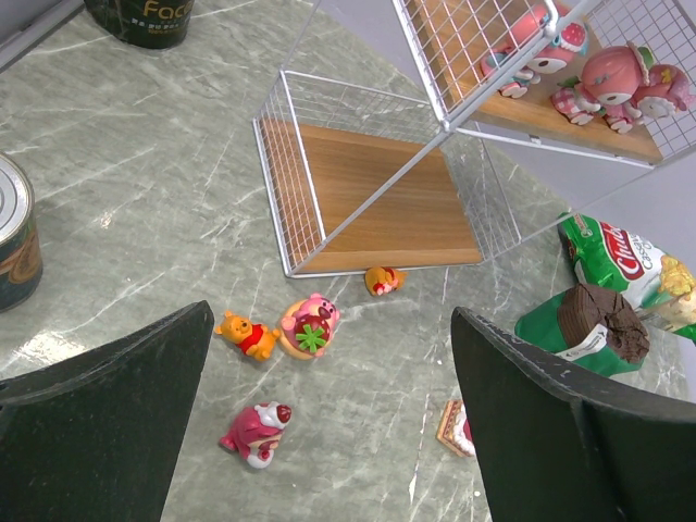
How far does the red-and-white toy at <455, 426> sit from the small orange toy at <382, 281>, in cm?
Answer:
17.0 centimeters
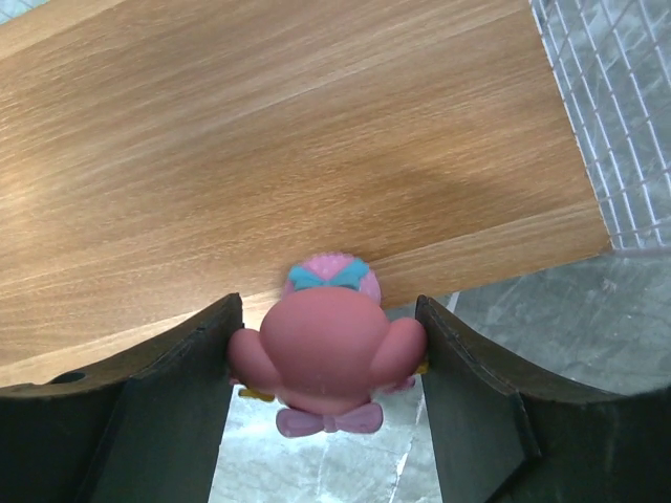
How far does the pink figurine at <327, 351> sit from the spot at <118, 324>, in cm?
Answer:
12.7 centimeters
